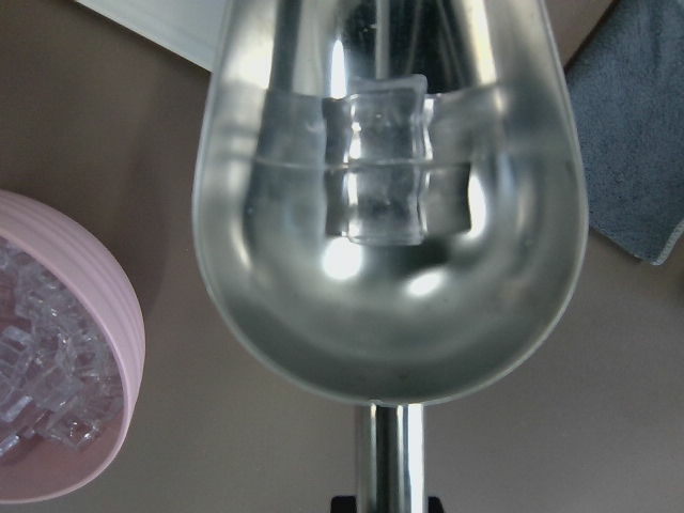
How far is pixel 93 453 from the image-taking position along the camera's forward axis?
0.30 metres

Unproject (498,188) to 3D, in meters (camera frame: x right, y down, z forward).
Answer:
(0.048, -0.020, 0.152)

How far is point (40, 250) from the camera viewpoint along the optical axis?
23.3 centimetres

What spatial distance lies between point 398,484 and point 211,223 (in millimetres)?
81

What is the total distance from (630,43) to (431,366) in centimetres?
23.4

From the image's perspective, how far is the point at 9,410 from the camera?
31.5 centimetres

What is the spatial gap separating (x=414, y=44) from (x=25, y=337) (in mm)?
302

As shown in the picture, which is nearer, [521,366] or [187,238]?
[187,238]

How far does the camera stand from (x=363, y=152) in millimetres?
138

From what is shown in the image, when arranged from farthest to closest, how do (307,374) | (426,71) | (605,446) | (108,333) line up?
(605,446) > (108,333) > (426,71) > (307,374)

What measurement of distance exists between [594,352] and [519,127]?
0.24 meters

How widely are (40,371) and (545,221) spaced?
31.4 centimetres

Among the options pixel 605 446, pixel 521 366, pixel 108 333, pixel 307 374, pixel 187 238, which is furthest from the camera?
pixel 605 446

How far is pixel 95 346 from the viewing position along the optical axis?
31.0 cm

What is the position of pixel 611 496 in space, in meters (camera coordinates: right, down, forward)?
(0.221, 0.199, 0.405)

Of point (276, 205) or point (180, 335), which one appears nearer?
point (276, 205)

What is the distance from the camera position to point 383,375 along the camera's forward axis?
0.12 metres

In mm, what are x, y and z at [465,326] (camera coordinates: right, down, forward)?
(34, 20, 139)

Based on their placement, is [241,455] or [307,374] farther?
[241,455]

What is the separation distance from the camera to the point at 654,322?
340 millimetres

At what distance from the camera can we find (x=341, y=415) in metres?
0.39

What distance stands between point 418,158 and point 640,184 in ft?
0.74

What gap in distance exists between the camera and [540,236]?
7.54 inches
